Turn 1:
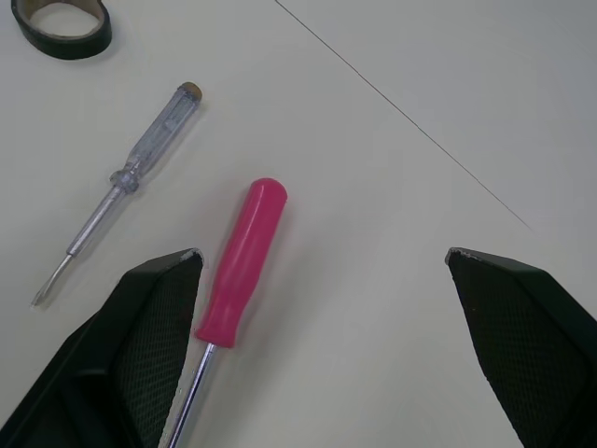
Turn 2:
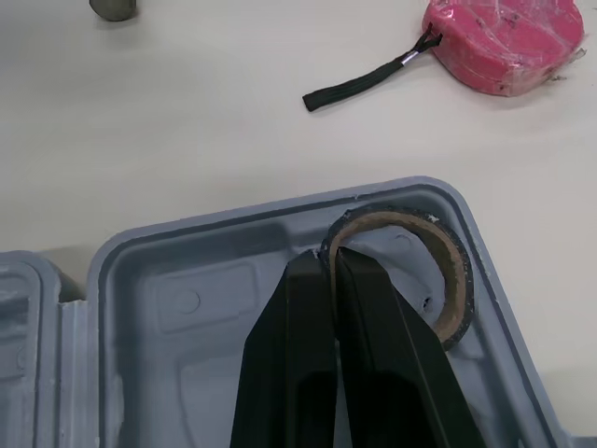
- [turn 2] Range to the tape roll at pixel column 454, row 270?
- 107 millimeters, roughly.
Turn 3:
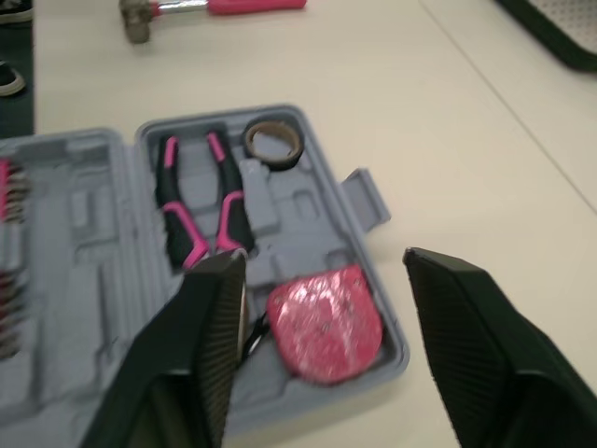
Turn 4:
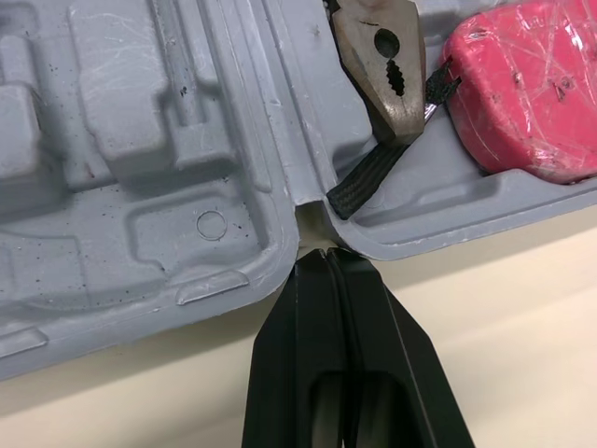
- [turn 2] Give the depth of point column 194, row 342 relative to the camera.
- Roughly 120 millimeters.
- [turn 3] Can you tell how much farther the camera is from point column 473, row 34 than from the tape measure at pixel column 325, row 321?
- By about 206 millimeters.
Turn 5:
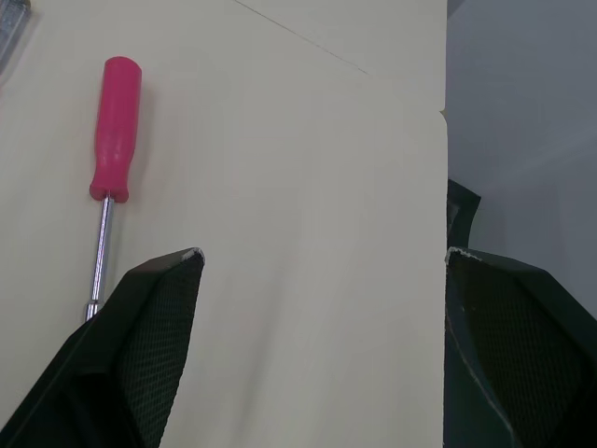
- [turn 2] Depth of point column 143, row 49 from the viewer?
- 183 millimeters from the camera.
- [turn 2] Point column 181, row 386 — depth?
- Roughly 114 millimeters.
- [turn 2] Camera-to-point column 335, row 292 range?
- About 88 millimeters.
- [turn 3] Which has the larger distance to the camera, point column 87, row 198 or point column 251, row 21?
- That would be point column 251, row 21.
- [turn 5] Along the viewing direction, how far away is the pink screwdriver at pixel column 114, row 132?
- It's 198 millimeters away.
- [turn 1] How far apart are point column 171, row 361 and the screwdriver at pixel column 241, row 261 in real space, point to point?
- Just about 99 millimeters.
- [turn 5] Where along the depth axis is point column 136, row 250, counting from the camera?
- Close to 191 millimeters.
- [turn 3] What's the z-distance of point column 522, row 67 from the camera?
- Maybe 384 millimeters.
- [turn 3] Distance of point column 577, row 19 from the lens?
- Looks like 400 millimeters.
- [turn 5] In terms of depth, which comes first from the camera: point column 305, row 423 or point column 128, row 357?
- Going with point column 128, row 357.
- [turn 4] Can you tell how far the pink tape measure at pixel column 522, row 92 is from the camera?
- About 104 millimeters from the camera.
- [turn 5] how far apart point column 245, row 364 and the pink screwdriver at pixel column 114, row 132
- 146 millimeters
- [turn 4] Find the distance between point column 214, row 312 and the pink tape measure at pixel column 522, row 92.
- My estimate is 104 millimeters.
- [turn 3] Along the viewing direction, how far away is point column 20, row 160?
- Looks like 241 millimeters.
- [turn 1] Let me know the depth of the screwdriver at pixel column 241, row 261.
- It's 177 millimeters away.
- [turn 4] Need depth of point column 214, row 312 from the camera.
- About 79 millimeters.
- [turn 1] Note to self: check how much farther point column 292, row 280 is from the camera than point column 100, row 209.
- Estimated 28 millimeters.
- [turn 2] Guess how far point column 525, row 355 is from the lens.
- Depth: 109 millimeters.
